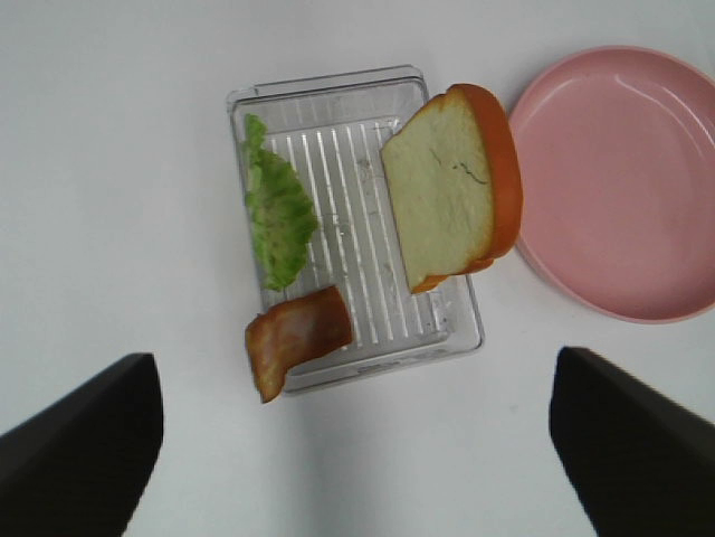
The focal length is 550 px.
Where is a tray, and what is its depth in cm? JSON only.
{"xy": [329, 123], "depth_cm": 41.1}
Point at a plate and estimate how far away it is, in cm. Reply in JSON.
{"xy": [615, 129], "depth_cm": 43.7}
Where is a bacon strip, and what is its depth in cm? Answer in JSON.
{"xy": [302, 329], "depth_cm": 37.5}
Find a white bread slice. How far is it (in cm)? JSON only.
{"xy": [450, 161], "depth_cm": 30.9}
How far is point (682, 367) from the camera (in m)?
0.41
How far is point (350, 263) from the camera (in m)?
0.39
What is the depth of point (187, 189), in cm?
38.8
